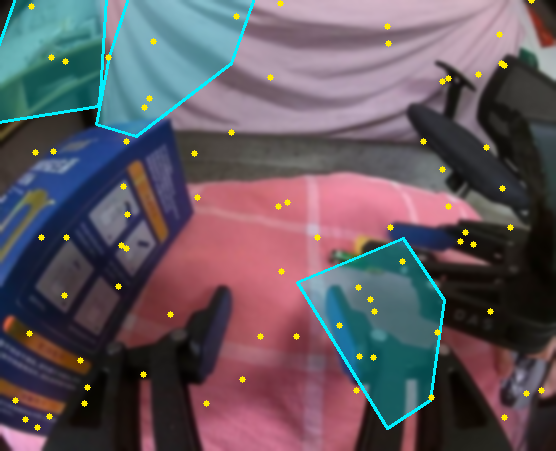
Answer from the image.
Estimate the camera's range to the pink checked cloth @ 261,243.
Close to 15.3 cm.
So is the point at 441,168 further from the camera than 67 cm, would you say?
Yep.
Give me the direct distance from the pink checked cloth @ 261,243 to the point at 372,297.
8.4 cm or so.
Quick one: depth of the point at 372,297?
Estimated at 13.3 cm.
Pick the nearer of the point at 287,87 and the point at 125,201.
The point at 125,201.
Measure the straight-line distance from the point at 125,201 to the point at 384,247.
15.0 cm
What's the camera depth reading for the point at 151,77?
The depth is 62.6 cm.
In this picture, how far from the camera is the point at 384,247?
Roughly 13.5 cm from the viewpoint.
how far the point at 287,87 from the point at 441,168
92.8 cm
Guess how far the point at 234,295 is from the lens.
That's 12.2 cm.
